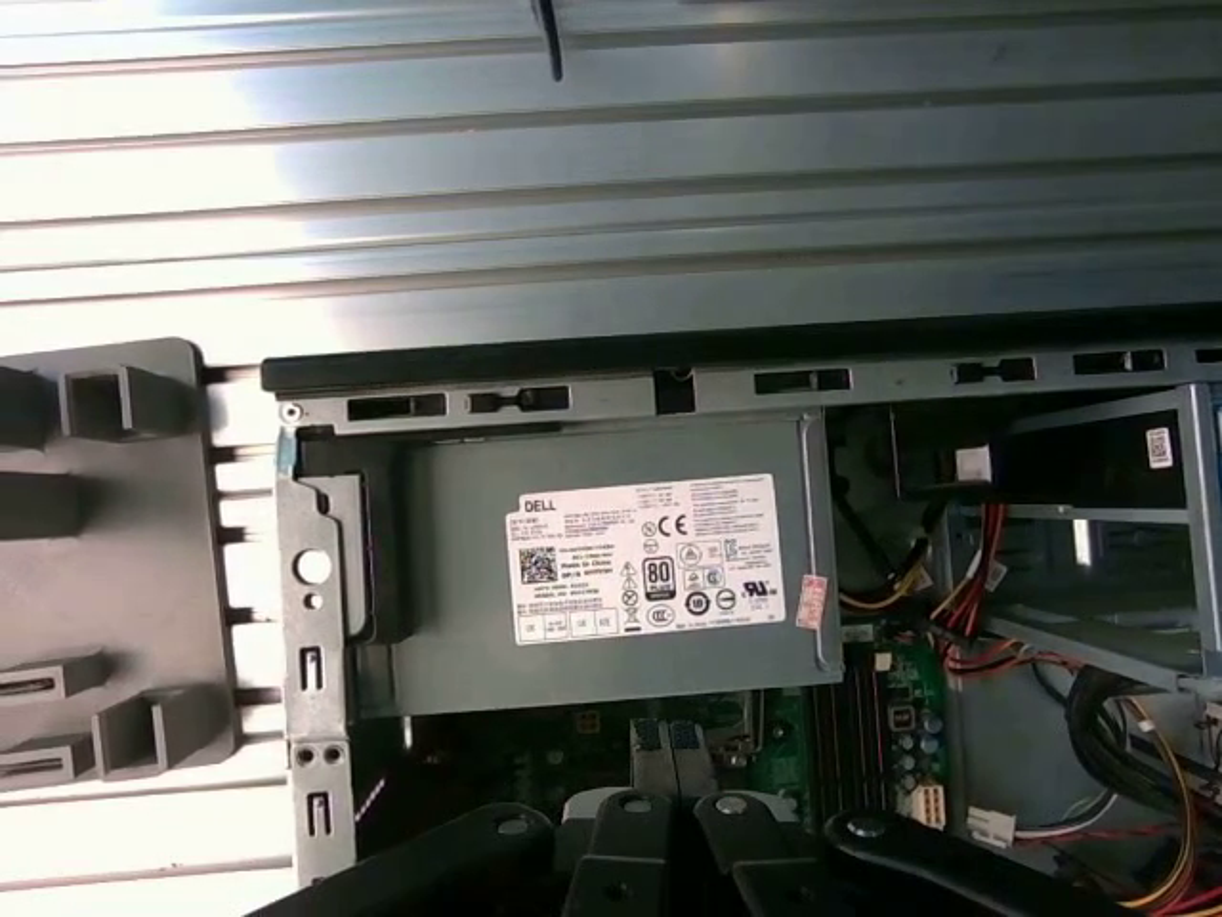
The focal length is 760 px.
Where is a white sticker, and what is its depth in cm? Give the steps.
Location: (673, 554)
Edge pixels: (509, 571), (778, 547)
Apparent size = sqrt((778 - 509)^2 + (571 - 547)^2) = 270 px
Real size: about 7.7 cm
Distance from the camera = focal length * real size / apparent size = 760 * 7.7 / 270 = 21.7 cm
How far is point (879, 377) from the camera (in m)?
0.210
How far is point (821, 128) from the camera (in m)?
0.384
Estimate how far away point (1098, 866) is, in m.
0.363
